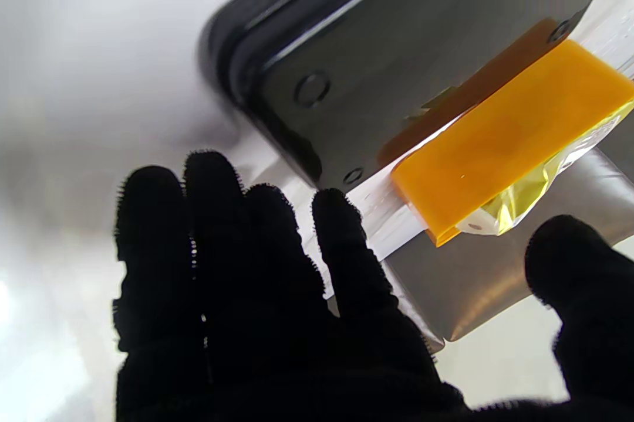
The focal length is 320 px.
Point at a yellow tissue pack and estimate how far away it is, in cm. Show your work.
Pixel: (471, 180)
Endpoints: (423, 218), (618, 72)
Size in pixels = sqrt((618 - 423)^2 + (218 - 72)^2) = 244 px
True size: about 15.5 cm
Depth = focal length * true size / size in pixels = 320 * 15.5 / 244 = 20.3 cm
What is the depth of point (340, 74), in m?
0.104
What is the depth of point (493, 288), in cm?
52.4
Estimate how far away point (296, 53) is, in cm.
8.9
